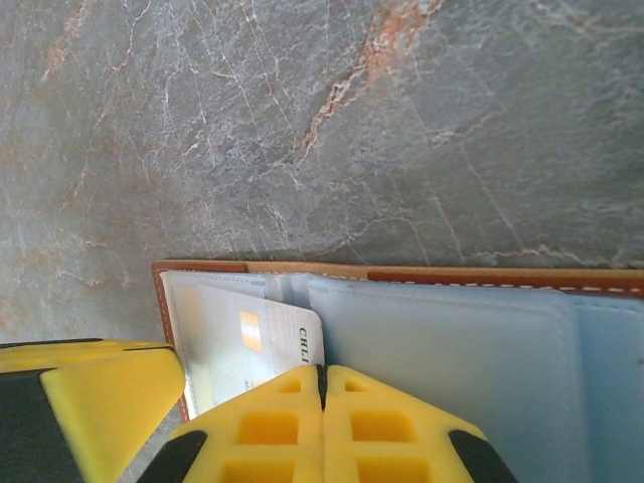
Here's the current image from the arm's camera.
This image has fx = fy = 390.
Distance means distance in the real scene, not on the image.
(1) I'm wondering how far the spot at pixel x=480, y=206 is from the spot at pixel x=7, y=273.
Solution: It's about 39.0 centimeters.
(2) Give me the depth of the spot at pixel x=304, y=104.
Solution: 9.1 centimeters, roughly.
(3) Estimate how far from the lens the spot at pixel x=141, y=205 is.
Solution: 15.2 centimeters from the camera.
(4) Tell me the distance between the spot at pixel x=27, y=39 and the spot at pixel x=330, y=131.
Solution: It comes to 18.3 centimeters.
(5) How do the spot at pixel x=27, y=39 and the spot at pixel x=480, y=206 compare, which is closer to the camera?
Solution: The nearer one is the spot at pixel x=480, y=206.
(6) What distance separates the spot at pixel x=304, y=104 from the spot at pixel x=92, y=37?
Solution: 10.8 centimeters or so.
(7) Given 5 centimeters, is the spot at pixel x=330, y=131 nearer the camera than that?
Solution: No.
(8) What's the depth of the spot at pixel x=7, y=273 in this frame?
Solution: Maybe 32.6 centimeters.
